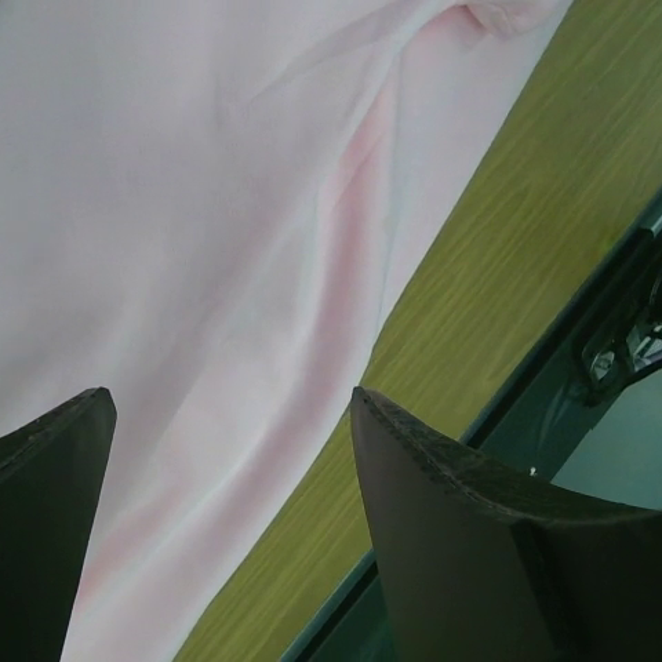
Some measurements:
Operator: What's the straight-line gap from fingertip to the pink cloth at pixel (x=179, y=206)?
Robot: 89 mm.
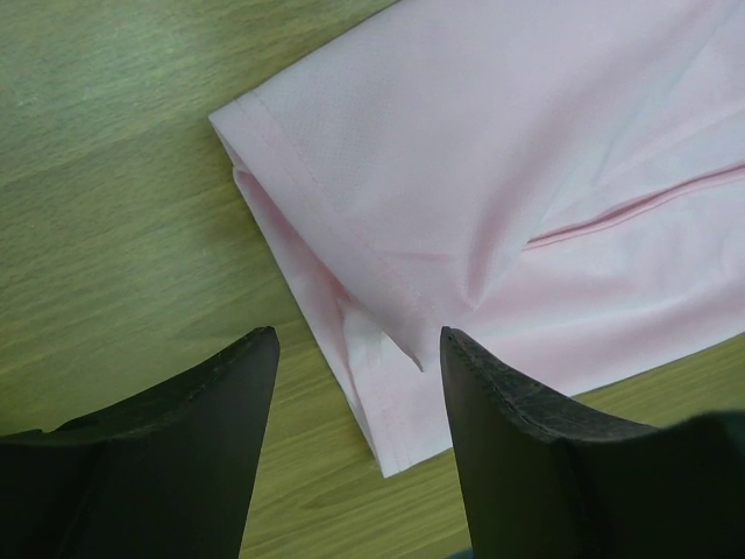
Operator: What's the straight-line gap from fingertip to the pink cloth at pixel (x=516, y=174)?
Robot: 97 mm.
